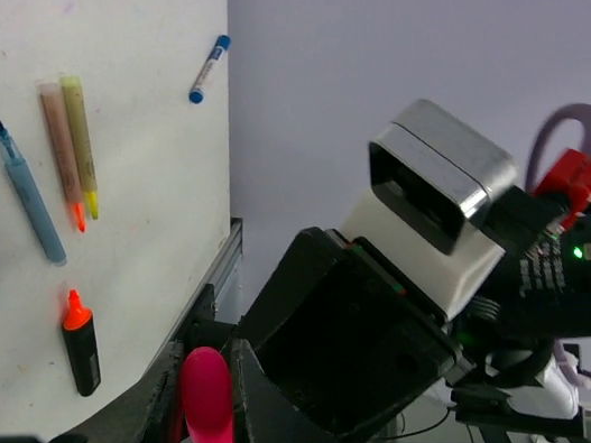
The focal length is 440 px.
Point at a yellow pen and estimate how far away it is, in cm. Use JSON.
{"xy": [71, 85], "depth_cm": 29.4}
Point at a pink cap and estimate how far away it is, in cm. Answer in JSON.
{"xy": [205, 382], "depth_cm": 12.9}
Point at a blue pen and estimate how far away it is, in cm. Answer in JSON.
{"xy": [16, 165], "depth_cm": 25.5}
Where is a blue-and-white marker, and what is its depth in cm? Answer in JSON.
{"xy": [223, 42], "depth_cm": 58.7}
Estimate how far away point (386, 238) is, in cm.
17.9
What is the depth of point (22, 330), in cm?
28.9
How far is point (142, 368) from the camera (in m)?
0.490
